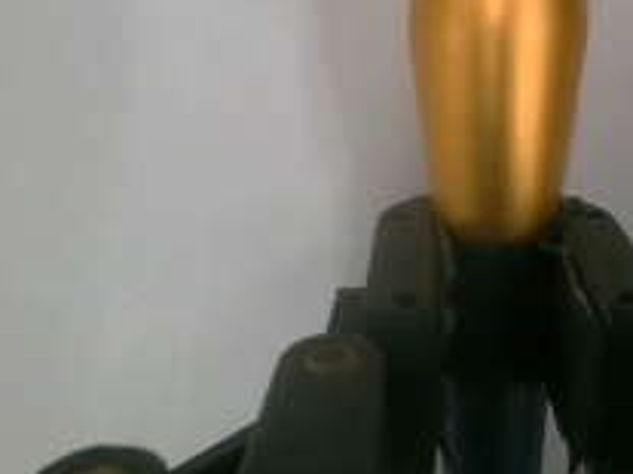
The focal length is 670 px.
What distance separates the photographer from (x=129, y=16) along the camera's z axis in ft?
0.376

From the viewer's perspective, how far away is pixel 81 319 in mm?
118

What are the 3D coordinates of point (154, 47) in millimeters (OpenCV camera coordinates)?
(-26, -31, 114)

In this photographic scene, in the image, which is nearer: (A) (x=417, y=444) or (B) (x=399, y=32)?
(A) (x=417, y=444)

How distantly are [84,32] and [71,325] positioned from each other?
1.91 inches

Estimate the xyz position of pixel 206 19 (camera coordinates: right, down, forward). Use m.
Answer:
(-0.018, -0.036, 0.113)

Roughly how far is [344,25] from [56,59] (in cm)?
4.7

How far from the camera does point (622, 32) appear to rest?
0.107m

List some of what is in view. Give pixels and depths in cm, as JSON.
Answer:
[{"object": "makeup brush", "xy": [499, 74], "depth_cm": 7.6}]

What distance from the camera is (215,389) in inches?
4.58

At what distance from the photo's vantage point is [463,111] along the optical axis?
0.079 m

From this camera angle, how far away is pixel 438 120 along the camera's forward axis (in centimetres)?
8.2

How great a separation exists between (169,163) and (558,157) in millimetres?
65

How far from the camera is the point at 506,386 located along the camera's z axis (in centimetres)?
8.2

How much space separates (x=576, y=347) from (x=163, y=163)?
7.4cm

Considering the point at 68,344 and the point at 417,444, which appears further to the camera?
the point at 68,344

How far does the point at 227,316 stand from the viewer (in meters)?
0.116

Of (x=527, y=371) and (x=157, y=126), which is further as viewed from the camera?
(x=157, y=126)
